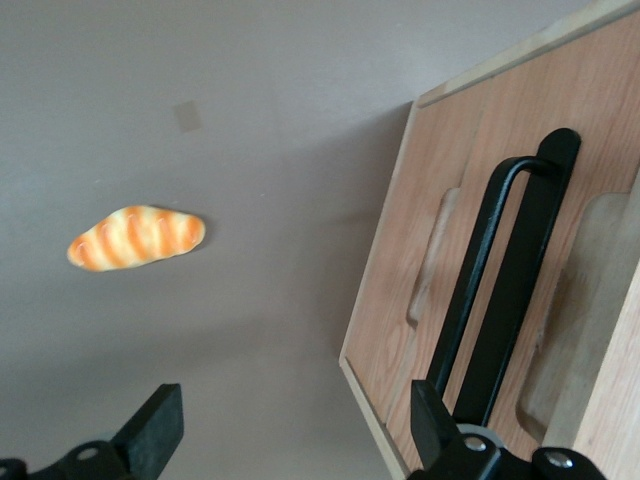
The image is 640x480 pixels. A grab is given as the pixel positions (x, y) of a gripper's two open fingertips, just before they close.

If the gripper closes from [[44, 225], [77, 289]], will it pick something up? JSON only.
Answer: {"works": false, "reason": "misses"}

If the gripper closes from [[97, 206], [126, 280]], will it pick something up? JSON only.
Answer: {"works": true}

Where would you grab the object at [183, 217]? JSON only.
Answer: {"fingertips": [[127, 197], [152, 271]]}

